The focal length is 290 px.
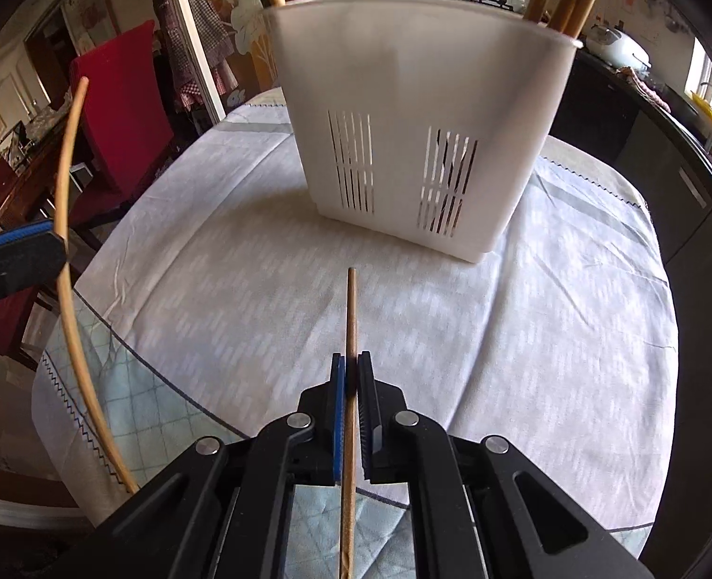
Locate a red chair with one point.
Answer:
(122, 105)

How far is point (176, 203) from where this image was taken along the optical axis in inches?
9.81

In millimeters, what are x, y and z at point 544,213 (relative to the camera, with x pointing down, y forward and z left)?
(-67, 211, -167)

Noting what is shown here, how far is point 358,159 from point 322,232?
0.235 ft

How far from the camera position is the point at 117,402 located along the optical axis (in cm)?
15.0

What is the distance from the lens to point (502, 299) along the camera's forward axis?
17.5 centimetres

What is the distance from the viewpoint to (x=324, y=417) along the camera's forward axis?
0.083m

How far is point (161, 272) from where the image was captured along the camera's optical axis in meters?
0.206

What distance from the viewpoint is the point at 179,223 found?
0.766ft

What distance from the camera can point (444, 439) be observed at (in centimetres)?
7.0

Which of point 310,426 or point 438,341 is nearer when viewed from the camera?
point 310,426

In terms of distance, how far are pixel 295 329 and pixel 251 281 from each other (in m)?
0.051

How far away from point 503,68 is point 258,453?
150mm

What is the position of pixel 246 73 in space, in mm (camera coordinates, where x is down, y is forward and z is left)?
(-818, 817, 402)

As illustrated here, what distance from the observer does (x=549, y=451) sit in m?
0.125

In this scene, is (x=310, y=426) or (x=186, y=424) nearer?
(x=310, y=426)

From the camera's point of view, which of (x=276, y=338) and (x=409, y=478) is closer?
(x=409, y=478)

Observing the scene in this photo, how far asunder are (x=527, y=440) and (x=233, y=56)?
49.59 inches
